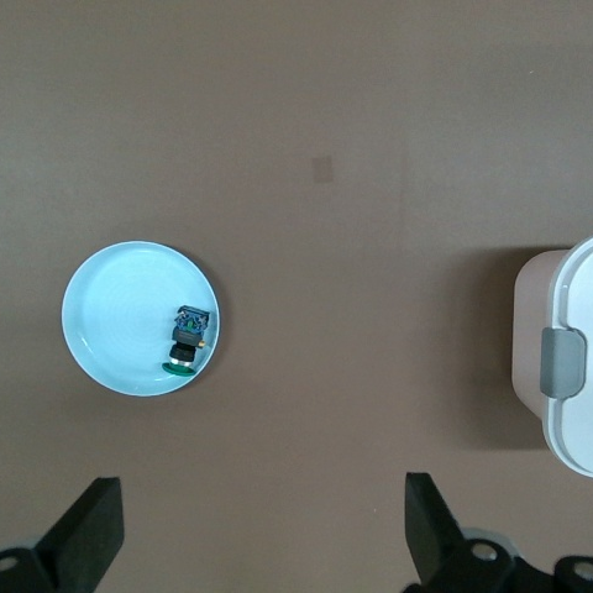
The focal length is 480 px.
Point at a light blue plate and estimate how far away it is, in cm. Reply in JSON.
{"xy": [126, 293], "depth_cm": 57.0}
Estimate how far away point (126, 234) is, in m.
0.563
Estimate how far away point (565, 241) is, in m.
0.569
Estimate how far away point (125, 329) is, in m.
0.576
